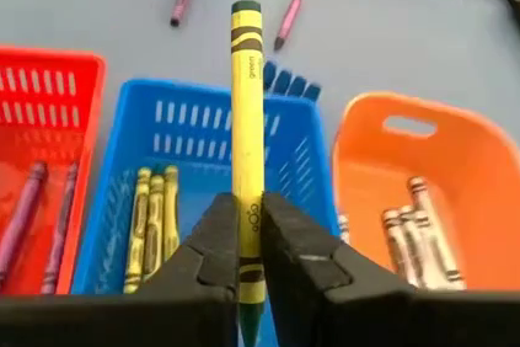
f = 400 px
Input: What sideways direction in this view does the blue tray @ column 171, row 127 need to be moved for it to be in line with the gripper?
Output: right
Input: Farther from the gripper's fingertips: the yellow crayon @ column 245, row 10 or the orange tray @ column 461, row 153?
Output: orange tray
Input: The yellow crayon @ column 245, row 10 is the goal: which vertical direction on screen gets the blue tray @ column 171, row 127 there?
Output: up
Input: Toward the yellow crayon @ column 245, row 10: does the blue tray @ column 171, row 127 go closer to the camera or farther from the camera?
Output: closer
